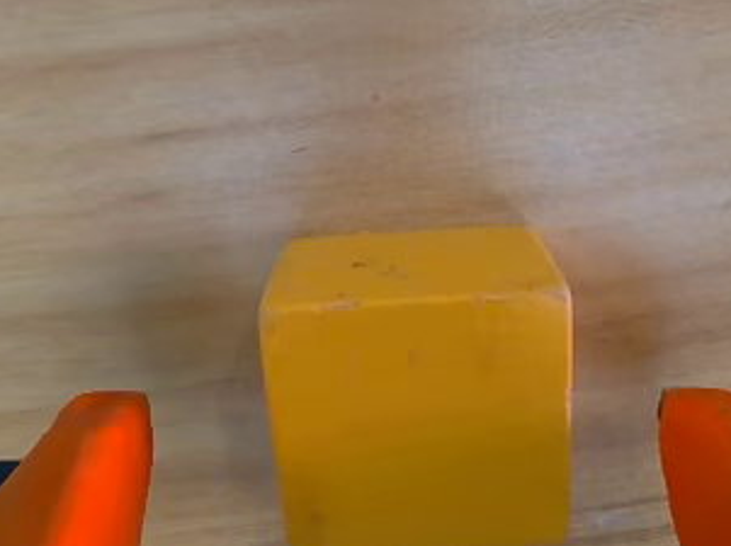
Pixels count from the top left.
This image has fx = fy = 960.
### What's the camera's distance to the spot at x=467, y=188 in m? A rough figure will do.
approx. 0.16 meters

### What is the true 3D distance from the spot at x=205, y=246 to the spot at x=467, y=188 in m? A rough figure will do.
approx. 0.04 meters

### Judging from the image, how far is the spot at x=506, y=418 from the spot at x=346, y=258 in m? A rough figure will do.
approx. 0.04 meters

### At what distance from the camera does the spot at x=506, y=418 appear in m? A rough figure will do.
approx. 0.12 meters

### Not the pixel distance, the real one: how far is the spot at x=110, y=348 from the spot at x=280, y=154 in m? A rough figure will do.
approx. 0.05 meters

